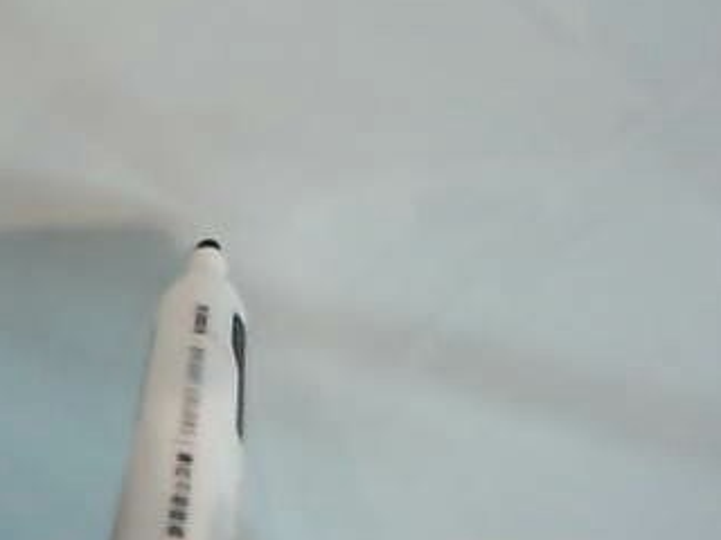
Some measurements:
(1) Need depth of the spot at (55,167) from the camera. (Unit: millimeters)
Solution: 213
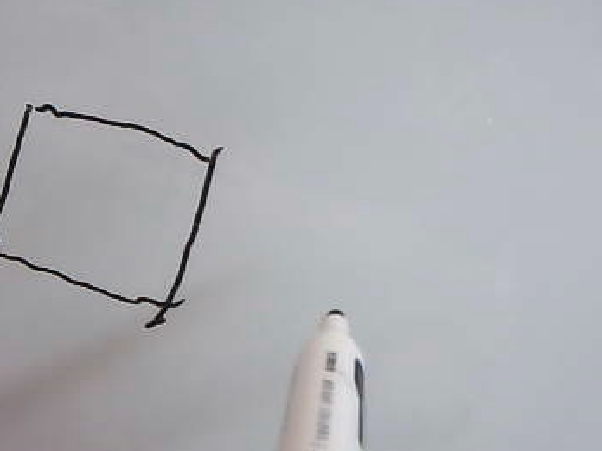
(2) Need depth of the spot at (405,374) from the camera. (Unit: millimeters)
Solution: 307
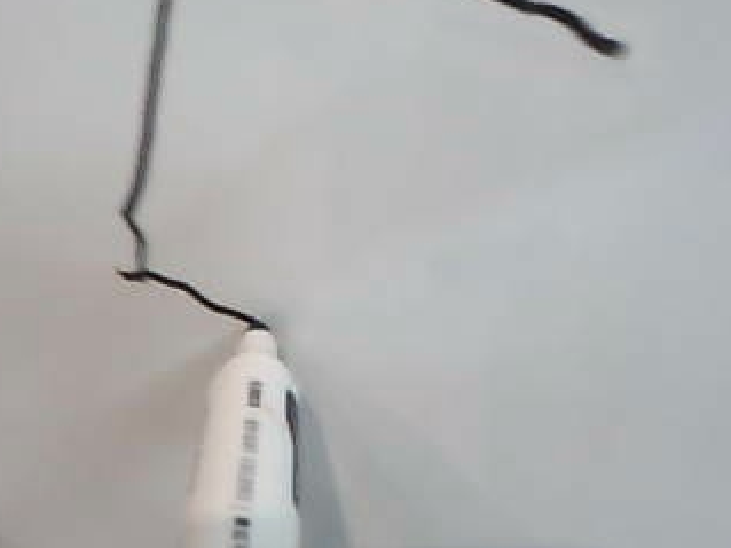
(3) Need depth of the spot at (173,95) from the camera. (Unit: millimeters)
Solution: 177
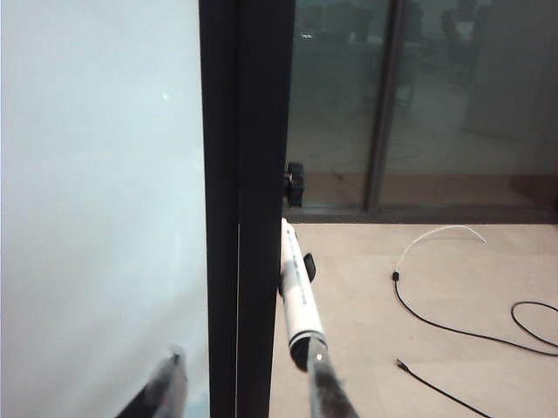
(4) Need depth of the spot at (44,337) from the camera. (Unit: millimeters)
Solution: 214
